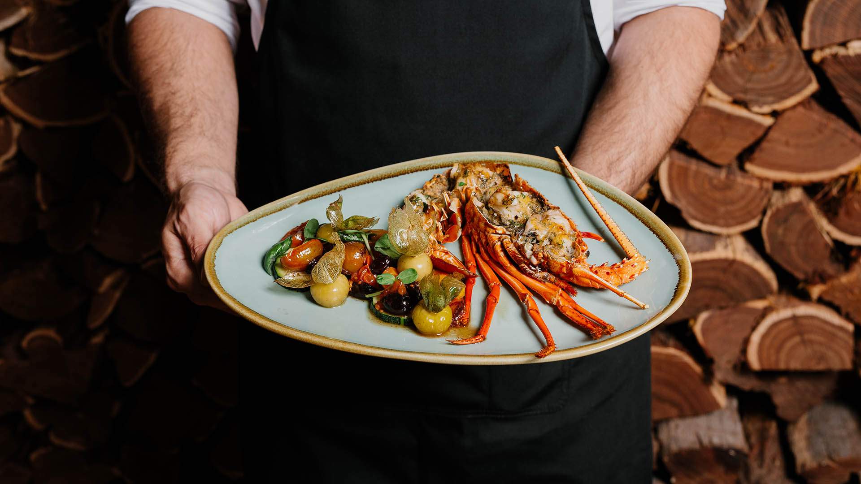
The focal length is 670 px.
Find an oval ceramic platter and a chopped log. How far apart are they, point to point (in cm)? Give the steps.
Oval ceramic platter: at (508, 317), depth: about 47.2 cm
Chopped log: at (713, 194), depth: about 79.9 cm
Gap across the image: about 30.2 cm
Depth gap = 79.9 - 47.2 = 32.7 cm
Total distance = sqrt(gap across the image^2 + depth gap^2) = sqrt(30.2^2 + 32.7^2) = 44.5 cm
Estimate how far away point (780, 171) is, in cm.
78.5
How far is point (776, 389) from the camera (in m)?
0.93
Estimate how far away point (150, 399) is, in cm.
99.5
